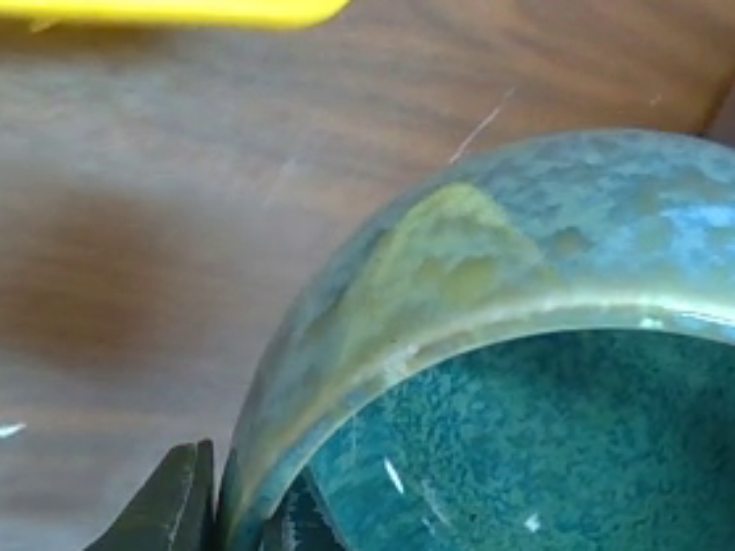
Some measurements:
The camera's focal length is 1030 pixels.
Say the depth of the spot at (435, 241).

approximately 12.3 cm

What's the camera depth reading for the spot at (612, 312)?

approximately 10.4 cm

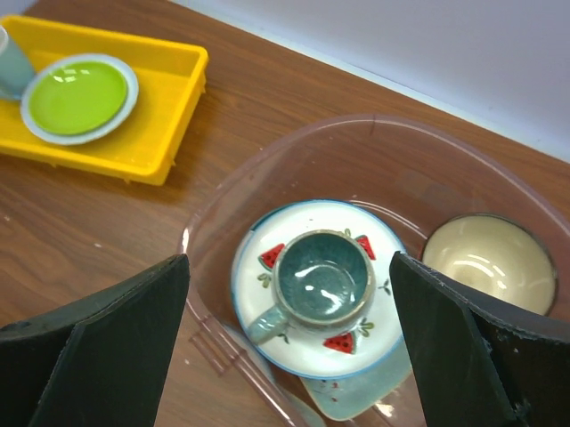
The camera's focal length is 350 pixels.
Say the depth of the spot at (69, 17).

approximately 67.9 cm

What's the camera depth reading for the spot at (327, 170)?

approximately 45.2 cm

